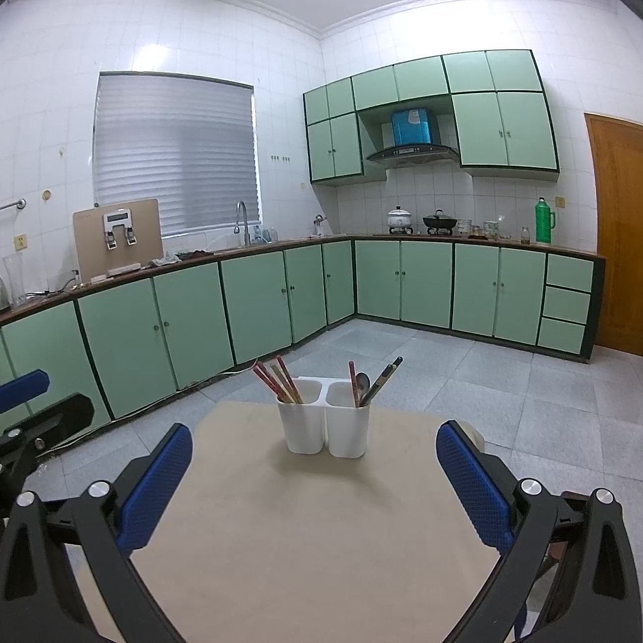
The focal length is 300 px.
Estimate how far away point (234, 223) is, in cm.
231.6
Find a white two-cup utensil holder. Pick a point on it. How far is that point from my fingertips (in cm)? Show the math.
Where the fingertips would meet: pixel (316, 421), depth ≈ 12.9 cm
White two-cup utensil holder: pixel (328, 416), depth ≈ 46.2 cm
Forward = object depth - fingertip depth = 46.2 - 12.9 = 33.3 cm
Right of the fingertips ≈ 2.2 cm
Down from the fingertips ≈ 8.6 cm
Distance = √(forward² + right² + down²) = √(33.3² + 2.2² + 8.6²) = 34.5 cm
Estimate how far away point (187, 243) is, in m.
2.044
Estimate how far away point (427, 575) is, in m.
0.267
